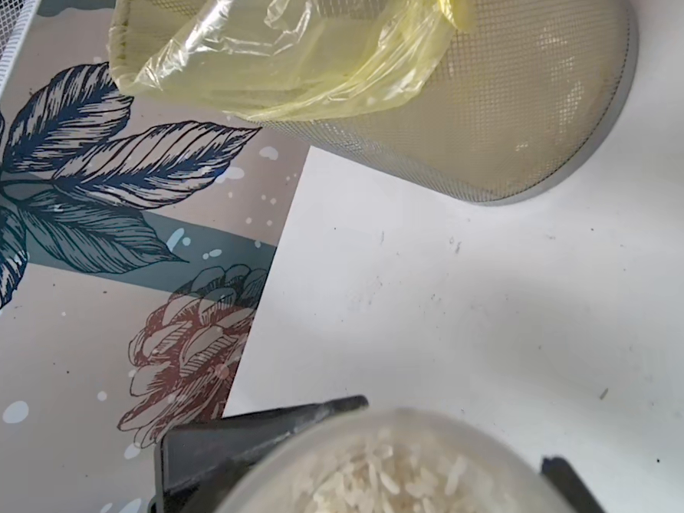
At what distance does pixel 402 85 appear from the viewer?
0.236m

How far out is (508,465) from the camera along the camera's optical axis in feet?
0.275

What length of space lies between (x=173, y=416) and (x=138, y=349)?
106 mm

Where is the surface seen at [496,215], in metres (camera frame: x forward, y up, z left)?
(0.417, 0.033, -0.130)

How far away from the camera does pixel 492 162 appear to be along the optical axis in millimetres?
343

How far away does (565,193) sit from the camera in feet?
1.221

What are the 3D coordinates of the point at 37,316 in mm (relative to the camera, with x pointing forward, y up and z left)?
(614, -56, 330)

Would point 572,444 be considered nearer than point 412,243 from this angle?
Yes

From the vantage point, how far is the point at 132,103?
60.8 cm

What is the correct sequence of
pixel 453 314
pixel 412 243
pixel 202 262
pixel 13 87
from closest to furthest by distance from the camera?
pixel 453 314
pixel 412 243
pixel 13 87
pixel 202 262

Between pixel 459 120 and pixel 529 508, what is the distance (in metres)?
0.250

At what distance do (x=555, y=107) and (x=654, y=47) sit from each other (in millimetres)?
101

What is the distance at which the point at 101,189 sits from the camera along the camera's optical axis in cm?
61.5

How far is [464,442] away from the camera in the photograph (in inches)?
3.37

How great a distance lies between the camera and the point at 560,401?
349mm

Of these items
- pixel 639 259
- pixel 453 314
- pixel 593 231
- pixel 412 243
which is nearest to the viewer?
pixel 639 259

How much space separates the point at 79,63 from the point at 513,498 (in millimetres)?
625

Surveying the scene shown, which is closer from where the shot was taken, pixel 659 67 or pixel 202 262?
pixel 659 67

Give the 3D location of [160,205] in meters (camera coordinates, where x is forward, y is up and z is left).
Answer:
(0.655, 0.062, 0.218)

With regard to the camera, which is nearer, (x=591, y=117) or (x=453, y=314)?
(x=591, y=117)

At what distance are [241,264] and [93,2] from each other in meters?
0.342

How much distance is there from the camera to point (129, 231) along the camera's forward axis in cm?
64.3

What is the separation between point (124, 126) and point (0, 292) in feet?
0.674
